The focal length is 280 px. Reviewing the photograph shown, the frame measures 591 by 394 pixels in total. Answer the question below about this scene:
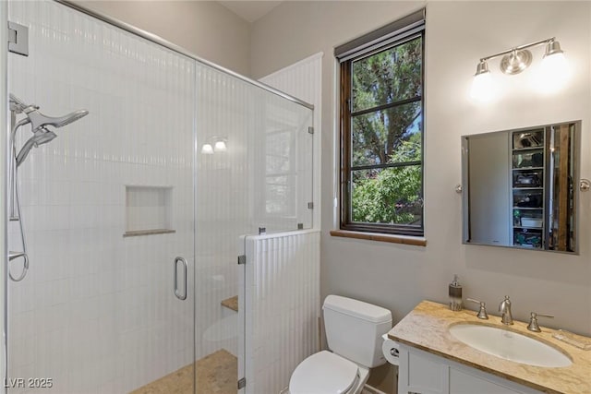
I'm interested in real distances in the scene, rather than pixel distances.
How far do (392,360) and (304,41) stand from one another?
2.36m

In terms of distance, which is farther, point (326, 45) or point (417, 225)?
point (326, 45)

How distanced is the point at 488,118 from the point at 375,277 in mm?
1137

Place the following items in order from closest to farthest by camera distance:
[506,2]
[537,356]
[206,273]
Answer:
[537,356], [506,2], [206,273]

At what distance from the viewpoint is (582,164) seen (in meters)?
1.20

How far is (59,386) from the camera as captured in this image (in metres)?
1.60

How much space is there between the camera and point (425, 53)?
1.69 m

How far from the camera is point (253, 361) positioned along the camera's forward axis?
1639 mm

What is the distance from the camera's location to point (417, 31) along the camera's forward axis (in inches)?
69.4

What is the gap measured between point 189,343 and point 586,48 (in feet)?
8.75

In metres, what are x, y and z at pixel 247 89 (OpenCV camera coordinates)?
(-0.33, -0.74, 1.91)

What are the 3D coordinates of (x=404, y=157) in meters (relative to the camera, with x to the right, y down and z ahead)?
(0.73, -0.27, 1.86)

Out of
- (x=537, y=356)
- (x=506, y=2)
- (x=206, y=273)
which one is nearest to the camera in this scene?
(x=537, y=356)

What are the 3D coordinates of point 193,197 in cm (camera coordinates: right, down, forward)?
(-69, 0, 186)

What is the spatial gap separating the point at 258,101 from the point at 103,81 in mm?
948

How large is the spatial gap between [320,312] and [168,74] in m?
2.07

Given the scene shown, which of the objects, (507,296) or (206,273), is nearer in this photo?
(507,296)

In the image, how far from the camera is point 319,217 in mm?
2162

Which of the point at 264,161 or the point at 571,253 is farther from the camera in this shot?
the point at 264,161

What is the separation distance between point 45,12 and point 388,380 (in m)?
2.88

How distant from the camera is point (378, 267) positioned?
1.85 meters

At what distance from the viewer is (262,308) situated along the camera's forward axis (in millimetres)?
1699

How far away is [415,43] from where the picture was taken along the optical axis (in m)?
1.82
